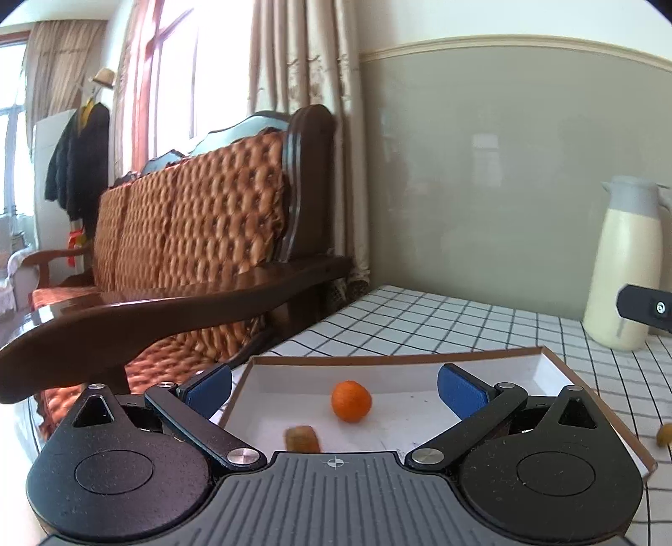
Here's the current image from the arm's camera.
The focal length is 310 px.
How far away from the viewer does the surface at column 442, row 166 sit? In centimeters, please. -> 58.6 cm.
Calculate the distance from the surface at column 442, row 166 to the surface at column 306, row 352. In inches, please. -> 18.1 in.
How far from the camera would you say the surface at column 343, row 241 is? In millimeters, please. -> 705 mm.
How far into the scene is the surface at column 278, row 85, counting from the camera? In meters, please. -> 0.655 m.
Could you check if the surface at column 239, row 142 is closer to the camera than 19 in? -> No.
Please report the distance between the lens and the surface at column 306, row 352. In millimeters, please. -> 416 mm.
